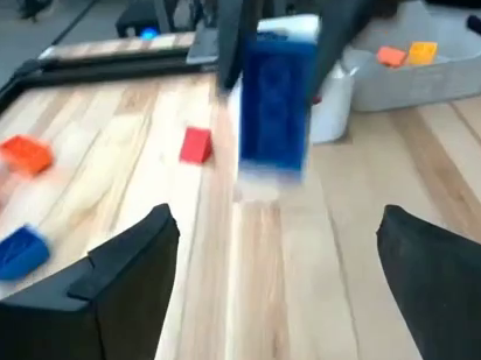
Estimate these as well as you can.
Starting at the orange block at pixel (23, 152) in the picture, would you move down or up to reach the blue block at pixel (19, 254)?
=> Down
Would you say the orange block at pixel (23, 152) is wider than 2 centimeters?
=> Yes
